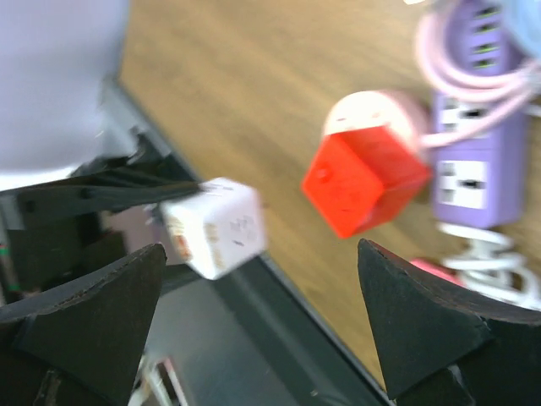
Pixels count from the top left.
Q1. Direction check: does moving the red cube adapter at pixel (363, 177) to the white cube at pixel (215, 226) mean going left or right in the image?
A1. left

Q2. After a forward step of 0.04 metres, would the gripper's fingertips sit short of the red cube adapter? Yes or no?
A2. Yes

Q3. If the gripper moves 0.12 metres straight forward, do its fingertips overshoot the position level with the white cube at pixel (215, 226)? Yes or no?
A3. Yes

